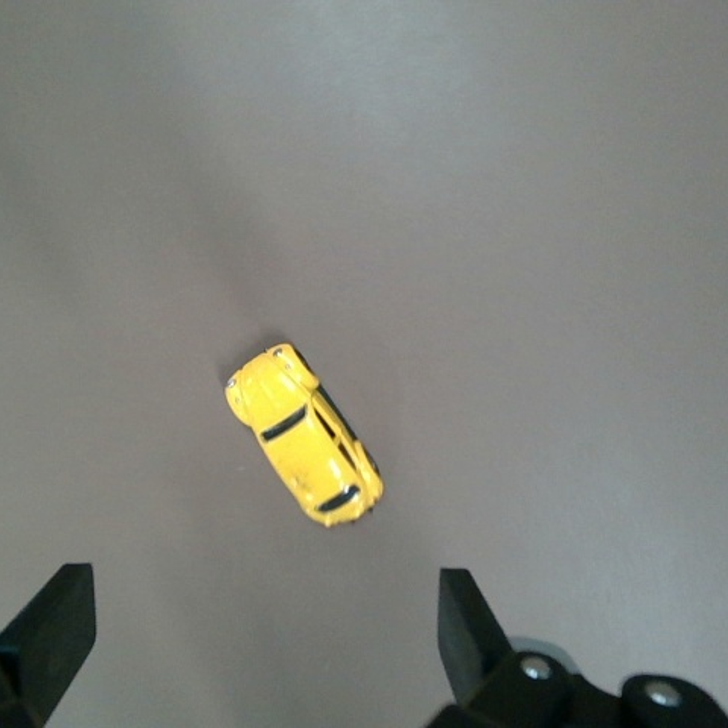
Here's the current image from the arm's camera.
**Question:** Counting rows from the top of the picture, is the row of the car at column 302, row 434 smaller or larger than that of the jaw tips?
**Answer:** smaller

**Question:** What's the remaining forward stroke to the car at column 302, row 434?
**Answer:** approximately 140 mm

